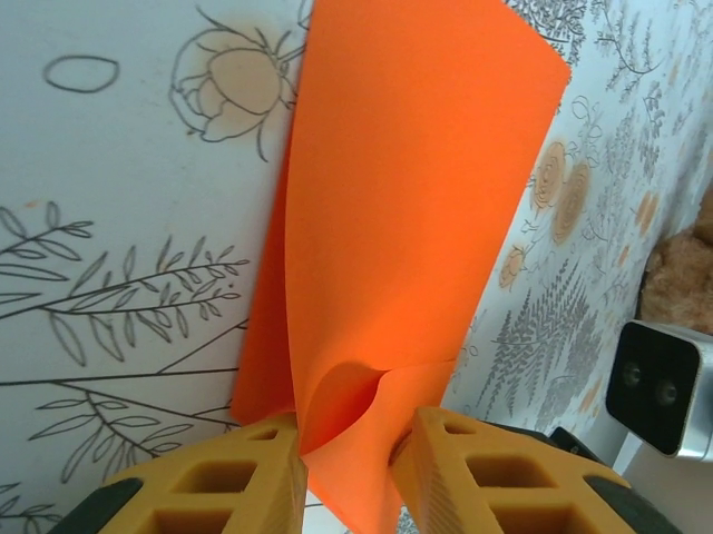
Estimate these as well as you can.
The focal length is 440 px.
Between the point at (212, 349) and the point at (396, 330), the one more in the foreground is the point at (212, 349).
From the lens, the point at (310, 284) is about 9 cm away.
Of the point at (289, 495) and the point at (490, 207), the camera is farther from the point at (490, 207).
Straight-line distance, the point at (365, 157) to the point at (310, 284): 3 cm.
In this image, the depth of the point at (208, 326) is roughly 8 cm.
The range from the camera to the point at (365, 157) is 9 cm.
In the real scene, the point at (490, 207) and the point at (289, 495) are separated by 10 cm, point to point.
